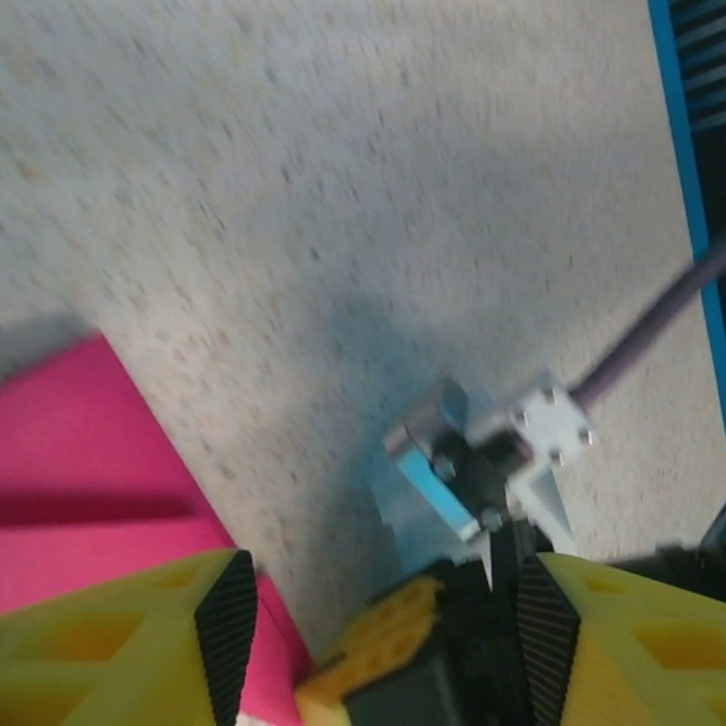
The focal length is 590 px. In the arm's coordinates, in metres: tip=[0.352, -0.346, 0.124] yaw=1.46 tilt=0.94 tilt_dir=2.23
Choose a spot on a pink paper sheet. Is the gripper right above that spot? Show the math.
Pink paper sheet: pixel (52, 487)
Going straight down, the gripper lands at: (126, 510)
Offset right in the image ≈ -0.021 m
Offset up in the image ≈ 0.008 m
Image right, in the arm's axes = (cos(yaw), sin(yaw)) = (cos(1.46), sin(1.46)) = (0.111, 0.994)
Image up, in the arm's axes = (-sin(yaw), cos(yaw)) = (-0.994, 0.111)
Move = offset right · image right + offset up · image up = -0.021 · (0.111, 0.994) + 0.008 · (-0.994, 0.111) = (-0.010, -0.020) m
Target = tip + move = (0.352, -0.346) + (-0.010, -0.020) = (0.342, -0.366) m
Length of the move = √((-0.010)² + (-0.020)²) = 0.022 m
Lined up (within 0.02 m)? 0.022 ≥ 0.02, so no
